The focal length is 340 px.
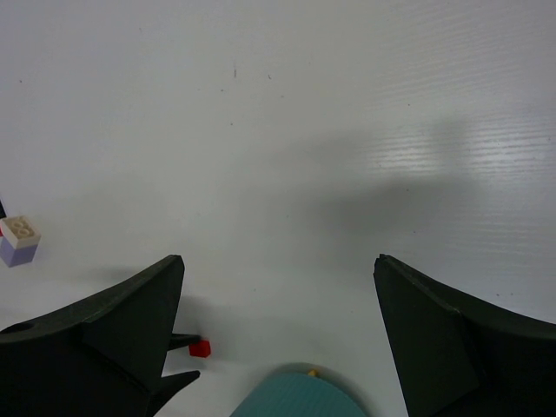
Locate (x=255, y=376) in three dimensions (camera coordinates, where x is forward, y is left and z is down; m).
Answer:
(0.381, 0.032, 0.183)

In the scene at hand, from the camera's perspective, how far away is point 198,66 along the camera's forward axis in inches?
13.81

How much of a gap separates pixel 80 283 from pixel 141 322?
1.532 feet

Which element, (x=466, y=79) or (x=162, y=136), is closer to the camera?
(x=466, y=79)

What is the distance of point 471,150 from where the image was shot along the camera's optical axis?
0.26m

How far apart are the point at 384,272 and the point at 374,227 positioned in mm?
168

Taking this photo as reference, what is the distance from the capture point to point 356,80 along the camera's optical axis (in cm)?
28.7

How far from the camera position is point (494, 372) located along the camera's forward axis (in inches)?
2.62

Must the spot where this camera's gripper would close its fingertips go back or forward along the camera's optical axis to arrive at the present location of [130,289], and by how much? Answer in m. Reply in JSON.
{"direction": "back", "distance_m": 0.048}

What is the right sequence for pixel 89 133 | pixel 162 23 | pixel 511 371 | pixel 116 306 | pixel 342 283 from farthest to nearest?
pixel 89 133, pixel 162 23, pixel 342 283, pixel 116 306, pixel 511 371

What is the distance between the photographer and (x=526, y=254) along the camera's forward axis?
0.25 meters

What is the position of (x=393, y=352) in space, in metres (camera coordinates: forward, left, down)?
(0.125, -0.040, 0.051)

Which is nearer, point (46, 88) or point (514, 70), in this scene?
point (514, 70)

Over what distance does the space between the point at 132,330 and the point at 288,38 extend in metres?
0.29

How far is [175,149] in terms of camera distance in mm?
379

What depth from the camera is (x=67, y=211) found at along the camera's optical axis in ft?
1.57

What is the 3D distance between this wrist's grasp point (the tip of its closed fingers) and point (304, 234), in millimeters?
181

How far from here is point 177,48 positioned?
1.174 feet

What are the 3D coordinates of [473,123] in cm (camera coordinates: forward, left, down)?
(25.6, -14.2, -6.7)

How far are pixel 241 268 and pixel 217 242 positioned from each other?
0.04 m

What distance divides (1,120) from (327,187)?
0.52 metres

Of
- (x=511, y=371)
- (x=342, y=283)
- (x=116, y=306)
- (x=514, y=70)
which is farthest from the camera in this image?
(x=342, y=283)

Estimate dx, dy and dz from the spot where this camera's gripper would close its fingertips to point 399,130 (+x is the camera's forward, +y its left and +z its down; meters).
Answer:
(0.130, -0.097, -0.089)

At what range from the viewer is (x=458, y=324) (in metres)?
0.08

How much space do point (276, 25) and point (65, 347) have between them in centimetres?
31.4

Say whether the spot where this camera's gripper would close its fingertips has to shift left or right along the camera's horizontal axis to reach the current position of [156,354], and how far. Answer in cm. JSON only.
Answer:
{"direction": "left", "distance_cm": 4.1}
